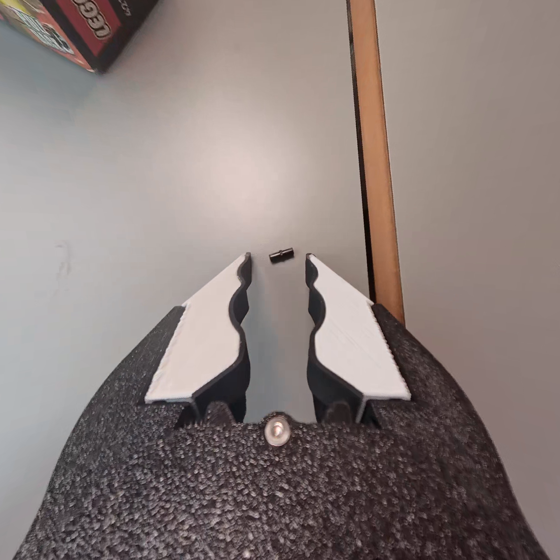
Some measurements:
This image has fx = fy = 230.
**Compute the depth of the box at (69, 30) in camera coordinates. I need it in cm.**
13.8

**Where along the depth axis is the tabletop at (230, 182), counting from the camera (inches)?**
6.3

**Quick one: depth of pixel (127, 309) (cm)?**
15.2

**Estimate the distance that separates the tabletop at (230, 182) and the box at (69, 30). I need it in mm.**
122

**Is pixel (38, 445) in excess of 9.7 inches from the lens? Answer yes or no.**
No.

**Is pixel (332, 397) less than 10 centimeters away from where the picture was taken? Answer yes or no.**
Yes.

